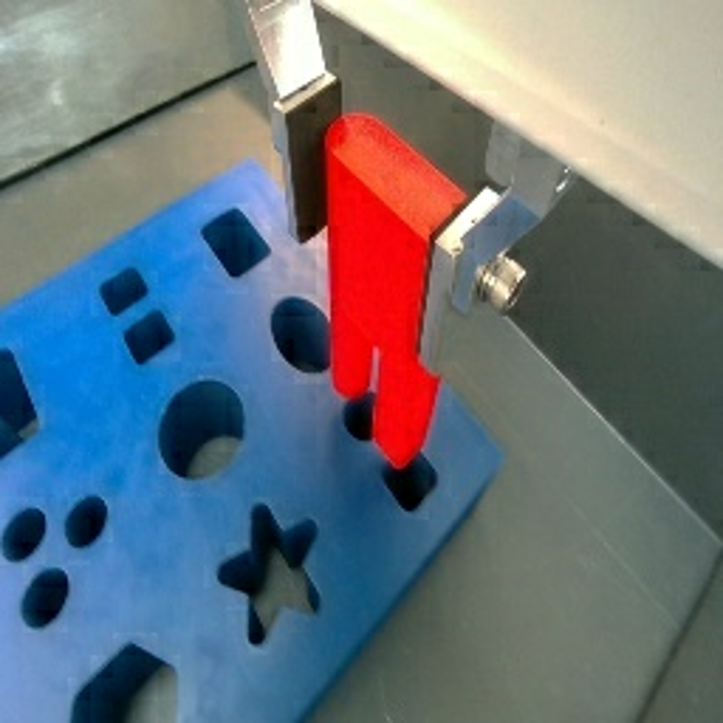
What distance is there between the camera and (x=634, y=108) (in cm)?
6.4

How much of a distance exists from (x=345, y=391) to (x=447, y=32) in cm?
13.7

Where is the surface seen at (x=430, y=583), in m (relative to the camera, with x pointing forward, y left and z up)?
(0.242, -0.043, -0.092)

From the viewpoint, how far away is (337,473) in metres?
0.215

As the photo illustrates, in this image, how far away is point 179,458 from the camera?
0.810ft

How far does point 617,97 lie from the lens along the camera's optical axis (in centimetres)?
6.5

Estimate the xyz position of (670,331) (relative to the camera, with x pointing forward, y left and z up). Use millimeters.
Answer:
(250, -182, 13)

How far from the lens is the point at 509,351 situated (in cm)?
31.2

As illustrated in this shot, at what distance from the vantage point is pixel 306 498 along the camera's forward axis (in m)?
0.209

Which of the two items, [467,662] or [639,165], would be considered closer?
[639,165]

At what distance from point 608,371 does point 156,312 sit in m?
0.281

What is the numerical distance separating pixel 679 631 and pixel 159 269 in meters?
0.332

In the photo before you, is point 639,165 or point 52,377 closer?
point 639,165

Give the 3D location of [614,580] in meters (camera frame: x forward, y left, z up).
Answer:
(0.247, -0.147, -0.093)

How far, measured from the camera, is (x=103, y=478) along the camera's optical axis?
20.8 cm

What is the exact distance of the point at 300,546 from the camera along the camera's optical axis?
0.724 ft

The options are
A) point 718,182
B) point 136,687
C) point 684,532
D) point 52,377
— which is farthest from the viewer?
point 684,532

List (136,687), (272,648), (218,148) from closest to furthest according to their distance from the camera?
(272,648)
(136,687)
(218,148)

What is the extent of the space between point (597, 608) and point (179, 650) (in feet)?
0.704

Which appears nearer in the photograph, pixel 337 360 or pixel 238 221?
pixel 337 360

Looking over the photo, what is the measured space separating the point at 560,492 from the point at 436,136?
20.8cm

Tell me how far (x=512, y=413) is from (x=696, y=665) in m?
0.132

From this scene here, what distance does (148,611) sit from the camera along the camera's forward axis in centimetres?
18.4
